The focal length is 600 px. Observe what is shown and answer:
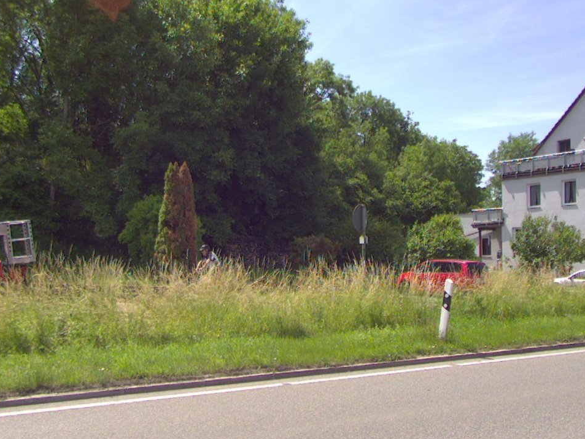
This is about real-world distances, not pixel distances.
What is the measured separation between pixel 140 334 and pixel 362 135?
65.4m

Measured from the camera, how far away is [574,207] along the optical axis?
4253 centimetres

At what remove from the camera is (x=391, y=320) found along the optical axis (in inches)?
469

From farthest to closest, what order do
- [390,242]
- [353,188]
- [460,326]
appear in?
[353,188], [390,242], [460,326]

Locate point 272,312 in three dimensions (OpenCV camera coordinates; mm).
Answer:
(-353, 1522, 10272)

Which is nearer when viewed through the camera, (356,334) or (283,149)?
(356,334)

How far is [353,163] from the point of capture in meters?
61.4

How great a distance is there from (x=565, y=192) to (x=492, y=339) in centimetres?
3860

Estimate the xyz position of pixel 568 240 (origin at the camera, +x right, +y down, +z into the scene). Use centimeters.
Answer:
(1468, 115, 3459)

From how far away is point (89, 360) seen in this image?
693 centimetres

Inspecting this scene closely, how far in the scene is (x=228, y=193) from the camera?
34245 mm

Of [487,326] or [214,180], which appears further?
[214,180]

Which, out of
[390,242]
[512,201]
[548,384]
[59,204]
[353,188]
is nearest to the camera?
[548,384]

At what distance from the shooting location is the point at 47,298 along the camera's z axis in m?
8.51

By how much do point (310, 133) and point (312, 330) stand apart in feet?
92.0

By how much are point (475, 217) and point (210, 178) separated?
26.8 meters

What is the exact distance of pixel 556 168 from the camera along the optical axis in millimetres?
43578

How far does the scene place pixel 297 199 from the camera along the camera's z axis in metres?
36.4

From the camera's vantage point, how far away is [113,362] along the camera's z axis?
687 cm

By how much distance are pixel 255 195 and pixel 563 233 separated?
16.6 metres

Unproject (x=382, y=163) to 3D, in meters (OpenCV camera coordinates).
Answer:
(11.23, -6.84, 80.28)

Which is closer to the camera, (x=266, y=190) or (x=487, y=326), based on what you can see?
(x=487, y=326)

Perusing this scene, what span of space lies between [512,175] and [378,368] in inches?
1600
